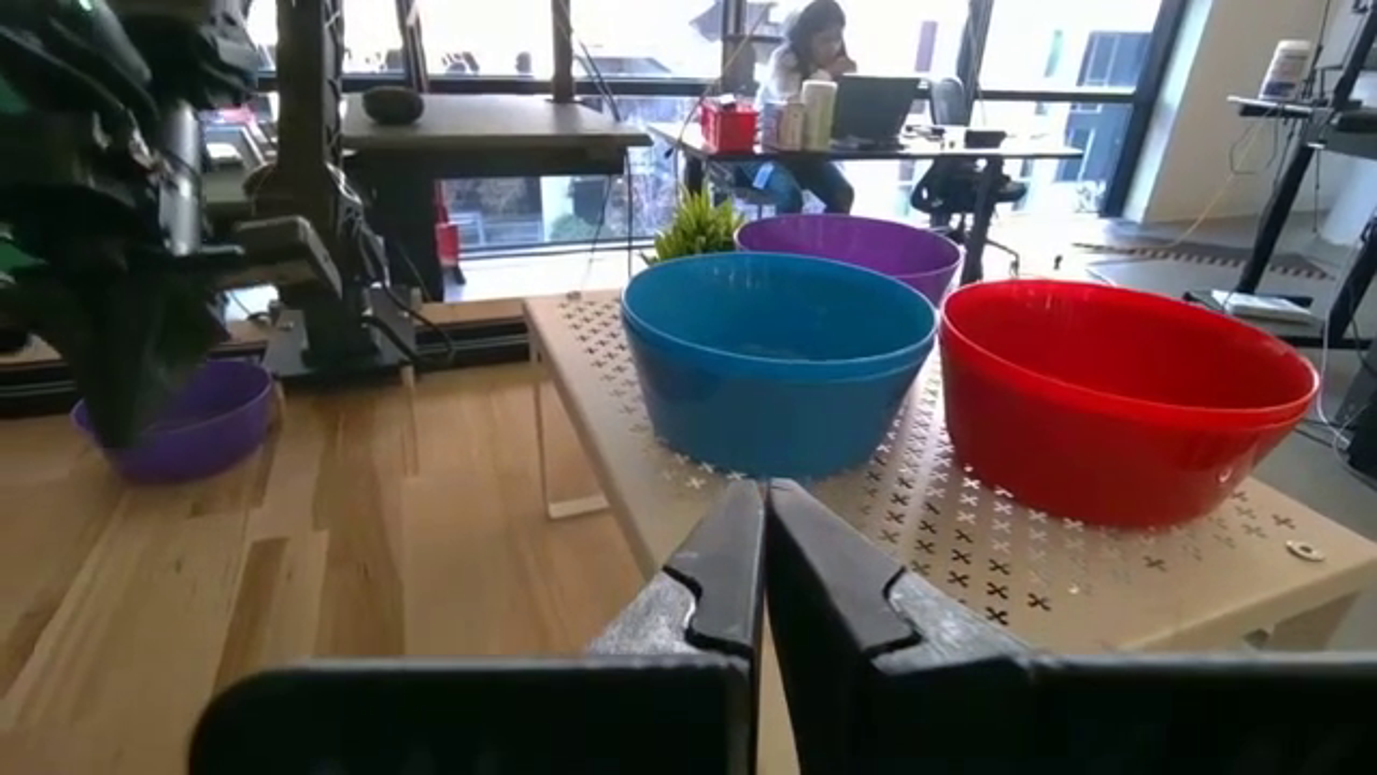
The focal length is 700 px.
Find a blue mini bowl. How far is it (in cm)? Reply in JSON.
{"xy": [782, 341], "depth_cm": 31.5}
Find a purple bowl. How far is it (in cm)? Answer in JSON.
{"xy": [207, 431], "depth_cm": 47.9}
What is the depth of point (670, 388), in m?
0.240
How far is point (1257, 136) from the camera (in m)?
4.194
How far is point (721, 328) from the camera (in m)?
0.312
